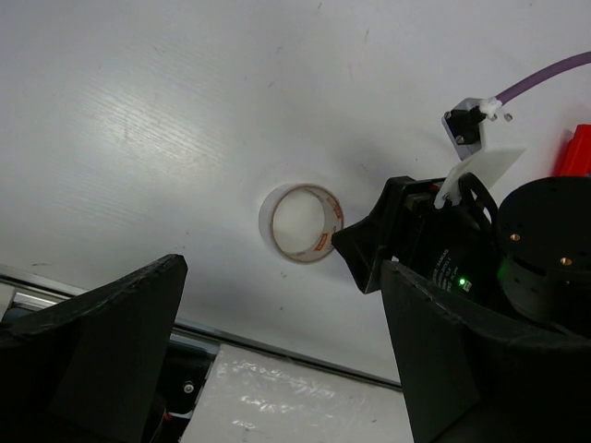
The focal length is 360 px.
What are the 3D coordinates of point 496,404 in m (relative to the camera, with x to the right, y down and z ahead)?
(0.036, 0.032, 0.064)

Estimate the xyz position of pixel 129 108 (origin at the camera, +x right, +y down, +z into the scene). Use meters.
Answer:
(-0.162, -0.114, 0.353)

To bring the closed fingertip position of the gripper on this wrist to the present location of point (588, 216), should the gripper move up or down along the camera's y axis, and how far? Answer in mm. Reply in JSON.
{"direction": "up", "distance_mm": 20}

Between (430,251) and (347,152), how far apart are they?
0.20 metres

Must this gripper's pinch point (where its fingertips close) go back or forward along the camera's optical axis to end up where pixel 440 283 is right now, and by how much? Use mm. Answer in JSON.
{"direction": "forward", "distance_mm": 104}

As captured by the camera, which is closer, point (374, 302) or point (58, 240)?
point (58, 240)

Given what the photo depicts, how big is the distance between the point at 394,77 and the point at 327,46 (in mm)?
93

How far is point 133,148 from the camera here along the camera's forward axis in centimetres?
35.7

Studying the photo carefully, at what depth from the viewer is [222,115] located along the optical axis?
14.98 inches

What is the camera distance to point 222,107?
14.94 inches

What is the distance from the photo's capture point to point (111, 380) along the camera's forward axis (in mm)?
93

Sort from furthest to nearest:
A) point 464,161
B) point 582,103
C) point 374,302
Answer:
1. point 582,103
2. point 374,302
3. point 464,161

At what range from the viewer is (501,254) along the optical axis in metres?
0.17

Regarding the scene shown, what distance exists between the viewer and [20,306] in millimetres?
334

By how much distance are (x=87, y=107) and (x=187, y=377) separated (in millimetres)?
293

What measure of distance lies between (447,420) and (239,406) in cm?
38.5

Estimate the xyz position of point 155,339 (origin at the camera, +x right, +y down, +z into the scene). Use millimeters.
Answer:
(-47, 38, 121)

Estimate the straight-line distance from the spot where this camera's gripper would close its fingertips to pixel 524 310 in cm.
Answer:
13.3

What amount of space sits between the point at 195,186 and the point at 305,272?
15.9 centimetres

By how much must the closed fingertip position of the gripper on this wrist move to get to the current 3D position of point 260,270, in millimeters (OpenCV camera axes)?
(-33, 36, 264)

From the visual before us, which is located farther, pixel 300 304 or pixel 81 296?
pixel 300 304

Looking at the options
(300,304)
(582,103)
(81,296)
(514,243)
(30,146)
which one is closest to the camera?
(81,296)

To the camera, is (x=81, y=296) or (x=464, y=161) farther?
(x=464, y=161)

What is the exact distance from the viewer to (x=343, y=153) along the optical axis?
0.43m

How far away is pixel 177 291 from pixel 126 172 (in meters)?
0.26

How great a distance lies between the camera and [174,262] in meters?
0.14

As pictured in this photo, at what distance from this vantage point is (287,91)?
0.40 metres
